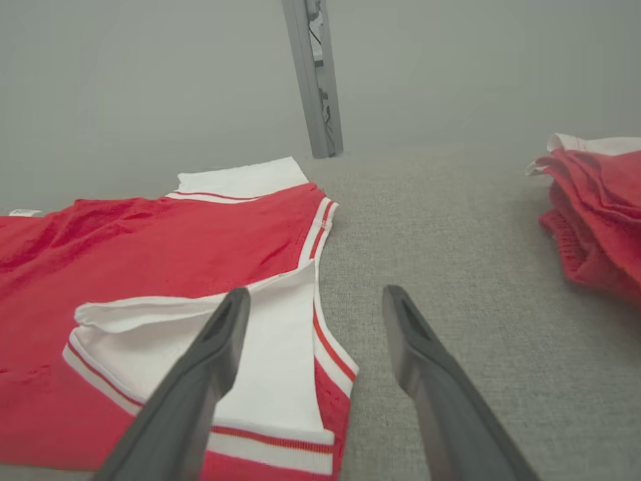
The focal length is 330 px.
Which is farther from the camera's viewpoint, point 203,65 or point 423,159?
point 203,65

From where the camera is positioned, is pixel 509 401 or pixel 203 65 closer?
pixel 509 401

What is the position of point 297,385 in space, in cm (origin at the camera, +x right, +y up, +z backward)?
(-1.1, -6.8, -14.9)

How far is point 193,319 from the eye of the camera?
0.180 m

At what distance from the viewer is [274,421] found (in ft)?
0.449

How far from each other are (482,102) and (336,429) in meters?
0.662

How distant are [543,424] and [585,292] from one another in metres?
0.085

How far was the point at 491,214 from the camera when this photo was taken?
9.88 inches

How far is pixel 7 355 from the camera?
0.198 meters

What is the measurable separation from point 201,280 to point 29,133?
807 mm

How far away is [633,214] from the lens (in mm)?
160

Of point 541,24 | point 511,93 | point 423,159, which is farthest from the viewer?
point 511,93

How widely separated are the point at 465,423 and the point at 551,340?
0.136m

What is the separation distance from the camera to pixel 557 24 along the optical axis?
1.790ft

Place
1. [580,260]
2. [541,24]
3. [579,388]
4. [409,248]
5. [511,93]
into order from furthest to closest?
[511,93] > [541,24] > [409,248] > [580,260] > [579,388]

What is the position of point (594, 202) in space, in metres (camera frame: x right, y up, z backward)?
(0.147, 0.021, -0.179)

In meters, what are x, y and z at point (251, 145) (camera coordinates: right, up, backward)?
(-0.148, 0.200, -0.709)

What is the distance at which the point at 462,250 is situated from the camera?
22.3 centimetres

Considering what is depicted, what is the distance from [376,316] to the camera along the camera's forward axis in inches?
7.43

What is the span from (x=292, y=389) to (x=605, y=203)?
0.617 feet

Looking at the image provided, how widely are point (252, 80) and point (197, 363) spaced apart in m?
0.659

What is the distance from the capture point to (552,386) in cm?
14.6

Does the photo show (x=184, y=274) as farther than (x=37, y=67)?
No
